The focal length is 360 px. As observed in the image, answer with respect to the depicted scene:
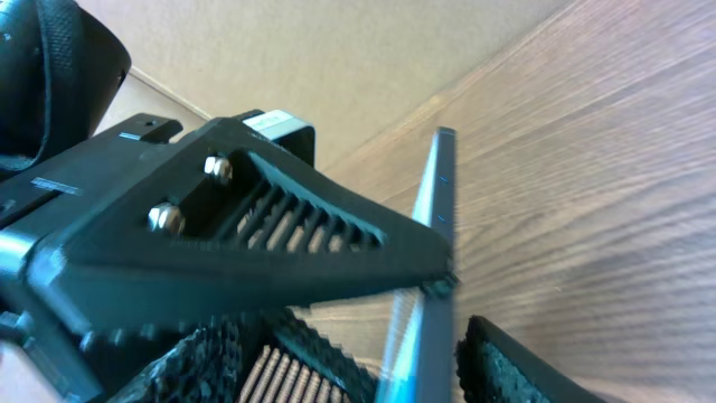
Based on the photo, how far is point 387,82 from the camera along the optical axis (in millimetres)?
542

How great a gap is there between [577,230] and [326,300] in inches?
9.40

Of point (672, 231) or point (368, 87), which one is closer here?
point (672, 231)

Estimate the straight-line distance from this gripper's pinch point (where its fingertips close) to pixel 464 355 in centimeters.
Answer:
3.0

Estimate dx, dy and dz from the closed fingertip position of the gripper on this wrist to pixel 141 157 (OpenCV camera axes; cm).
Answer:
(-6.0, -4.7, 0.7)

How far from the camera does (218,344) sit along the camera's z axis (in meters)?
0.08

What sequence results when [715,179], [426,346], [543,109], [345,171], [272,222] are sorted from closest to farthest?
[426,346]
[272,222]
[715,179]
[543,109]
[345,171]

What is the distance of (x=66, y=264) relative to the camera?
67 mm

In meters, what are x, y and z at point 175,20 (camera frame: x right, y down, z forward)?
(-0.279, -0.278, 0.558)

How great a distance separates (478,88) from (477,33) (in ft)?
0.23

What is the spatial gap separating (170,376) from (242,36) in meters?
0.58

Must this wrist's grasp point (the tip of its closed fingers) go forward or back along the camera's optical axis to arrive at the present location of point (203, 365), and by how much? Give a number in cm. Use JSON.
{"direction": "back", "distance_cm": 2.2}

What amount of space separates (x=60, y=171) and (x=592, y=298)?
0.27 meters

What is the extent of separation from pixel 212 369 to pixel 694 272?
0.24 metres

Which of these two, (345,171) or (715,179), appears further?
(345,171)

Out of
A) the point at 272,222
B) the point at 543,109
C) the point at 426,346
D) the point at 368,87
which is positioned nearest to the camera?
the point at 426,346

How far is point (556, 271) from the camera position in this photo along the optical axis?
0.25m

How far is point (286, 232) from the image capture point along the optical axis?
93 millimetres

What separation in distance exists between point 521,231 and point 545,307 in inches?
2.63

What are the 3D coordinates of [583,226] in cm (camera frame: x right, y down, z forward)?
(15.9, 1.9, 25.0)

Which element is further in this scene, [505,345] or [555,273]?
[555,273]

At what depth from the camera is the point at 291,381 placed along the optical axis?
142 millimetres

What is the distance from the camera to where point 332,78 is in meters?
0.57

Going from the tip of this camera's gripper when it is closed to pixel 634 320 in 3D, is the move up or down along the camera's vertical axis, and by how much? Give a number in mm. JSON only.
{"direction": "down", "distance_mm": 32}

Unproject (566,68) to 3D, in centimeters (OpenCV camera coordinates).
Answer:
(19.6, -12.1, 33.4)

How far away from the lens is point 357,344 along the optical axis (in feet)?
1.34

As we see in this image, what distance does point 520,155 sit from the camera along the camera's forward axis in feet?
1.09
